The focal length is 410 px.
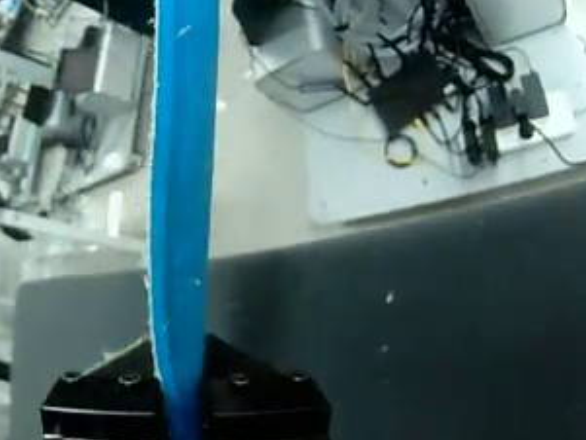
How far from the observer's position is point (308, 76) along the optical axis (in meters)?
0.958

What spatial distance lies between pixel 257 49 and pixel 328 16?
0.229 metres

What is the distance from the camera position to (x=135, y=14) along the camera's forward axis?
1860mm

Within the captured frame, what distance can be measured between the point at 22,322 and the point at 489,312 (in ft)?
2.253

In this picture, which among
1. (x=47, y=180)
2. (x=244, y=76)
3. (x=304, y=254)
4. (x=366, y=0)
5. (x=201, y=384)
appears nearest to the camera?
(x=201, y=384)

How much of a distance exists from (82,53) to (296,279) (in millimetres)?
1897

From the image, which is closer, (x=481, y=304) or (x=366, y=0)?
(x=481, y=304)

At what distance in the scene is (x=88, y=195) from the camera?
2.087 meters

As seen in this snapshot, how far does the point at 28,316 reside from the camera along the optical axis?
56.5 cm

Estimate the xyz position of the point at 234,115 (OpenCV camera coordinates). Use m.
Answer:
(-0.205, -0.378, 1.458)

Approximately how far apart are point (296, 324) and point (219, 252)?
1.138 meters

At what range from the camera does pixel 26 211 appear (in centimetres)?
268.4

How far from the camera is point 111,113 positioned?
186.3 centimetres

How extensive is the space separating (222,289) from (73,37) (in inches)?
83.68

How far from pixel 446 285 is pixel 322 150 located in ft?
2.991

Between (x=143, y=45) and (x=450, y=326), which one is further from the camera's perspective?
(x=143, y=45)

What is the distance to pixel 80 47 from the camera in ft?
5.523

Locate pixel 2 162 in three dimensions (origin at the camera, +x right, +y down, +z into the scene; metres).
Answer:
(-2.241, -0.437, 2.616)

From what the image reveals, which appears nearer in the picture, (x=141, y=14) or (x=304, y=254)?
(x=304, y=254)

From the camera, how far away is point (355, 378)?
0.757ft

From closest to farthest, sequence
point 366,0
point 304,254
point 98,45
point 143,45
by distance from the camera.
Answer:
point 304,254 → point 366,0 → point 98,45 → point 143,45

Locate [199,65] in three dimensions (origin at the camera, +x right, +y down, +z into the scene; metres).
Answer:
(-0.014, -0.025, 0.061)

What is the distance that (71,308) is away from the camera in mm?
465
